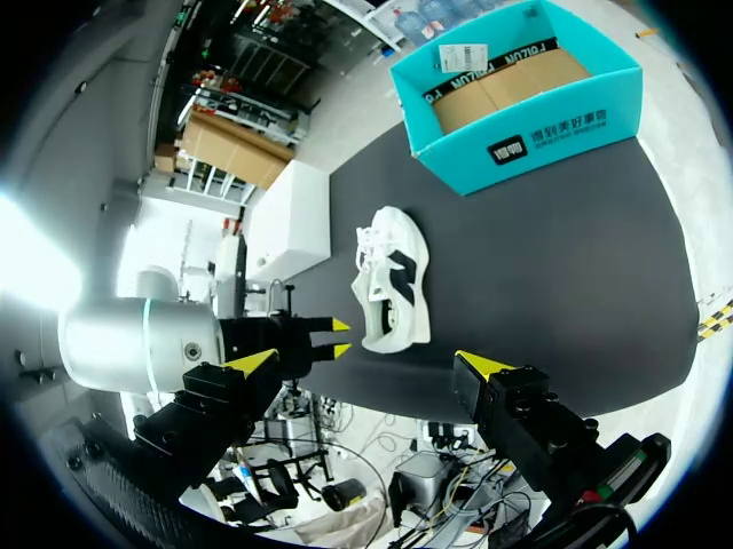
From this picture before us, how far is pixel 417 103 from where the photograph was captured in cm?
40.5

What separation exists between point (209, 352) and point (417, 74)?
0.603 m

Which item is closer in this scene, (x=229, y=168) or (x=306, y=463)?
(x=306, y=463)

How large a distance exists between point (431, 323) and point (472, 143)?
312 millimetres

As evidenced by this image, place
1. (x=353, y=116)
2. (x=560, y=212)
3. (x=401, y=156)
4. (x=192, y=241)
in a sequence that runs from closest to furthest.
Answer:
(x=560, y=212), (x=401, y=156), (x=353, y=116), (x=192, y=241)

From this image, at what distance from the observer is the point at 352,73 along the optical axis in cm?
255.5

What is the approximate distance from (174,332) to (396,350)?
343mm

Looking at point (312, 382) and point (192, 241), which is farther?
point (192, 241)

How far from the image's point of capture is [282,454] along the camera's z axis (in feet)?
5.833

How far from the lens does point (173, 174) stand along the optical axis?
12.314ft

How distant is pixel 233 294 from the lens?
62.29 inches

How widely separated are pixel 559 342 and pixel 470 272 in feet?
0.640

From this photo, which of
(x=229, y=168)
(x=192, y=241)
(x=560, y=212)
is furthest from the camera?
(x=192, y=241)

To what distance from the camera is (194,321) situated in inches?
7.15

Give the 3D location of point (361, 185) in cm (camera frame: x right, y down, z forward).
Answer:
(-2.0, -23.1, 64.2)

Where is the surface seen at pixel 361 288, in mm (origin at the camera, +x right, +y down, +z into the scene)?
(-13, 34, 430)

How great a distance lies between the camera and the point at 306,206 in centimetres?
67.0

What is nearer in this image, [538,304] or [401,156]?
[538,304]

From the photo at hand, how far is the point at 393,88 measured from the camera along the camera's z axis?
1.882m

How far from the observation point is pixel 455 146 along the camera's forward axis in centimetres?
28.8

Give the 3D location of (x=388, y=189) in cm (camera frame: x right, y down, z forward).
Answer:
(4.9, -19.4, 56.2)

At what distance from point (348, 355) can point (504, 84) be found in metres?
0.737

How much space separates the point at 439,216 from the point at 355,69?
342.1 centimetres
